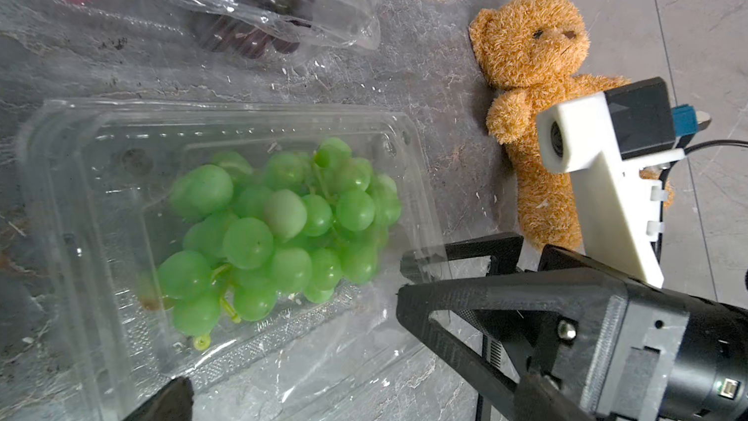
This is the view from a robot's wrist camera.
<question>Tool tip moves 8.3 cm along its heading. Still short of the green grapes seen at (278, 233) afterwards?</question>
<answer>No</answer>
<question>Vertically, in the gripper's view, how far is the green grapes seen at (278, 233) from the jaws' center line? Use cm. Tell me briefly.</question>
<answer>Around 2.4 cm up, I think.</answer>
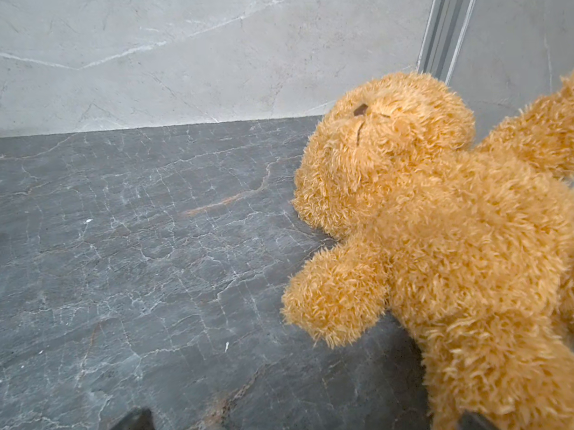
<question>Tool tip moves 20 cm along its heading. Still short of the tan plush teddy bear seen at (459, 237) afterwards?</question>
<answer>No</answer>
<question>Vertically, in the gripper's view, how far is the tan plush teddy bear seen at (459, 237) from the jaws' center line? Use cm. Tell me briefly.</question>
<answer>Around 2.0 cm up, I think.</answer>
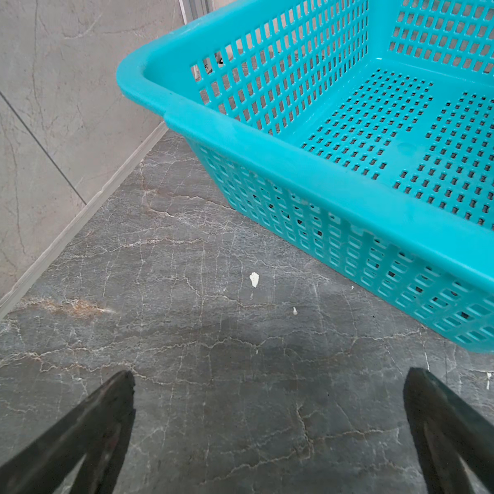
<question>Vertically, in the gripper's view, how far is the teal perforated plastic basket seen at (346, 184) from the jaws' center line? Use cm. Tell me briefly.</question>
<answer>Around 6.3 cm up, I think.</answer>
